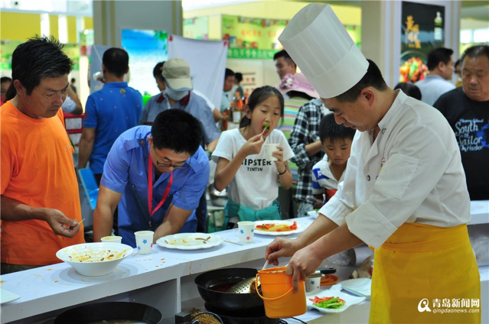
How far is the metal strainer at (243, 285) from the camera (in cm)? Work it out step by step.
Endpoints: (228, 291), (255, 289)
Physical size ≈ 10.9 cm
Size in pixels = √((255 - 228)² + (291 - 289)²) = 27 px
Focal length ≈ 520 px
Distance from the camera = focal length × physical size / size in pixels = 520 × 10.9 / 27 = 209.9 cm
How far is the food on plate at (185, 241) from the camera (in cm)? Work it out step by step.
Endpoints: (164, 242), (209, 239)
Physical size ≈ 19.7 cm
Size in pixels = √((209 - 164)² + (242 - 239)²) = 45 px
Distance from the camera = focal length × physical size / size in pixels = 520 × 19.7 / 45 = 227.6 cm
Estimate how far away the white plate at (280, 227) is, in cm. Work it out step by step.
Endpoints: (254, 228), (305, 227)
Physical size ≈ 24.7 cm
Size in pixels = √((305 - 254)² + (228 - 227)²) = 51 px
Distance from the camera = focal length × physical size / size in pixels = 520 × 24.7 / 51 = 251.8 cm
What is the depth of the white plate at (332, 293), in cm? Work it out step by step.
Endpoints: (306, 296), (365, 299)
Physical size ≈ 27.1 cm
Size in pixels = √((365 - 306)² + (299 - 296)²) = 59 px
Distance from the camera = focal length × physical size / size in pixels = 520 × 27.1 / 59 = 238.8 cm
